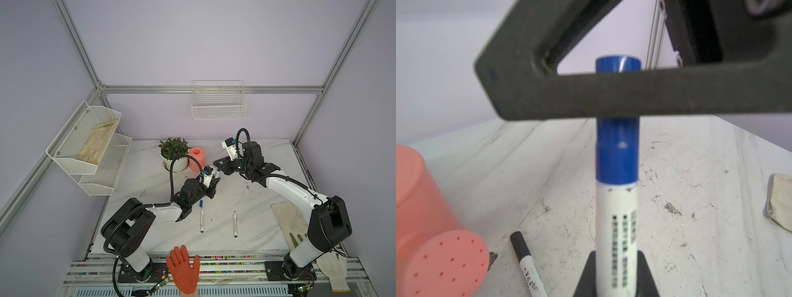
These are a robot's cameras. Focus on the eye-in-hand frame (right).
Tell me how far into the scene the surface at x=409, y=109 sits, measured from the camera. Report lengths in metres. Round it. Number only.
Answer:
0.38
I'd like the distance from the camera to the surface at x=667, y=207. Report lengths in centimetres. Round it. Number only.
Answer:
31
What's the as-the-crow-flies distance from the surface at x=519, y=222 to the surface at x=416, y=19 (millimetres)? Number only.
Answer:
319
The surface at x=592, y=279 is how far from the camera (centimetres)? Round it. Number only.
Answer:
6
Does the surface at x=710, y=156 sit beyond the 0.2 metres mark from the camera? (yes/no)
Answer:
Yes
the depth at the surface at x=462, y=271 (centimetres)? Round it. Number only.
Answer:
14
